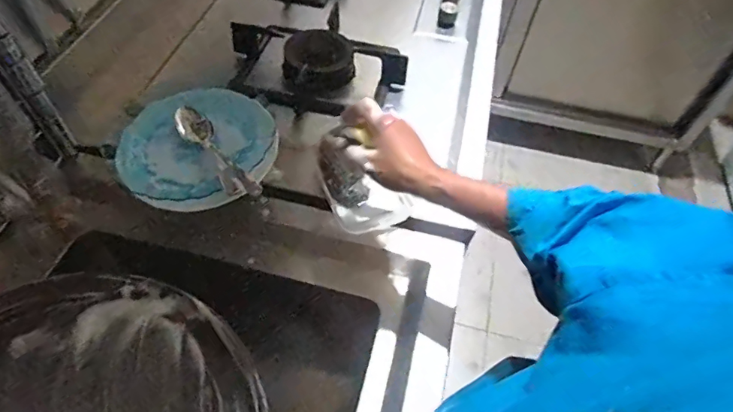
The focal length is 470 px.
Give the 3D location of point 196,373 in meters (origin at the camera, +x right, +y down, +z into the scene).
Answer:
(-0.164, 0.161, 0.456)

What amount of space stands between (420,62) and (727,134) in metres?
1.874

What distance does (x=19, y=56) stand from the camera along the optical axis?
0.540 meters

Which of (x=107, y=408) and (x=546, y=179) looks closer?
(x=107, y=408)

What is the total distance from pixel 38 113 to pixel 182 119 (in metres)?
0.164

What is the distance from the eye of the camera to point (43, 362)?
0.447 meters

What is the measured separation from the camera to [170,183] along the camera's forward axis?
1.982 feet

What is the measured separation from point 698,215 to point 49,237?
0.670 meters

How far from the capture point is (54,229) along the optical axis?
1.883 feet

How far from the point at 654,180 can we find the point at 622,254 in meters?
1.698

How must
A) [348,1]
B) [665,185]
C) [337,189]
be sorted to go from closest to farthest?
1. [337,189]
2. [348,1]
3. [665,185]

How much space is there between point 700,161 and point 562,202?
5.678 ft

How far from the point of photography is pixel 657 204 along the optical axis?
0.378 meters

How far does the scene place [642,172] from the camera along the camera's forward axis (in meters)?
1.773

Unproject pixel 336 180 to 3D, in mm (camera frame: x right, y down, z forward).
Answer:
(-39, -32, 610)

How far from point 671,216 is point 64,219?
0.644 metres

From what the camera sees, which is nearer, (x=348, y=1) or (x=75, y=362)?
(x=75, y=362)

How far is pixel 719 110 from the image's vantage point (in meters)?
2.133

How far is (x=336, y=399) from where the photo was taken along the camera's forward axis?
2.631 ft

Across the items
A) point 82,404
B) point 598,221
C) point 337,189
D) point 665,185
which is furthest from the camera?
point 665,185

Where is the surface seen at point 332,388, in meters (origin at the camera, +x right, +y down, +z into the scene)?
(-0.058, 0.311, 0.808)

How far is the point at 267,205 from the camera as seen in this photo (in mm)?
620

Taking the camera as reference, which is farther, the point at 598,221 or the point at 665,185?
the point at 665,185
